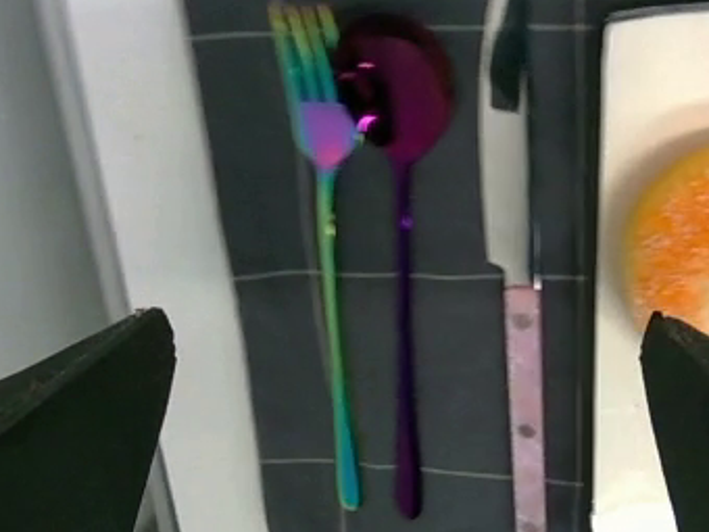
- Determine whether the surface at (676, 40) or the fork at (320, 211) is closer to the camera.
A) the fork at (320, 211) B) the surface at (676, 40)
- B) the surface at (676, 40)
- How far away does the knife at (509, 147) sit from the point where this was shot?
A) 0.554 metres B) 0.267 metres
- B) 0.267 metres
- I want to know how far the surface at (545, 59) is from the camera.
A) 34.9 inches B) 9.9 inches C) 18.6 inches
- B) 9.9 inches
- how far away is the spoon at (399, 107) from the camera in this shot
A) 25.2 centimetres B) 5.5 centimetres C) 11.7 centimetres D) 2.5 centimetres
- A) 25.2 centimetres
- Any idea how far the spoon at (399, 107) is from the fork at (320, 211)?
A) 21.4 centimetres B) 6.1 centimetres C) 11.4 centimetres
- B) 6.1 centimetres
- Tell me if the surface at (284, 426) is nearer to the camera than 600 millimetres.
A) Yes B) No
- A) Yes
